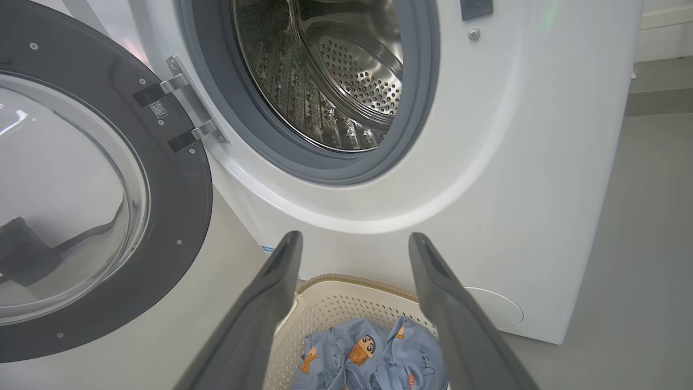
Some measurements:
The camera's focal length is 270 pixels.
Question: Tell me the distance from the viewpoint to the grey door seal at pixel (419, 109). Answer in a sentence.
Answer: Along the camera's viewing axis, the grey door seal at pixel (419, 109) is 11 inches out.

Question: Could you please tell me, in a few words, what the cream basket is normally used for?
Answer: Holding and carrying laundry

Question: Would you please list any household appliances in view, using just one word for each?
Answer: Washer

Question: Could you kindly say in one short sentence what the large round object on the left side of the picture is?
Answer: It is an open round door with a dark rim and a clear centre.

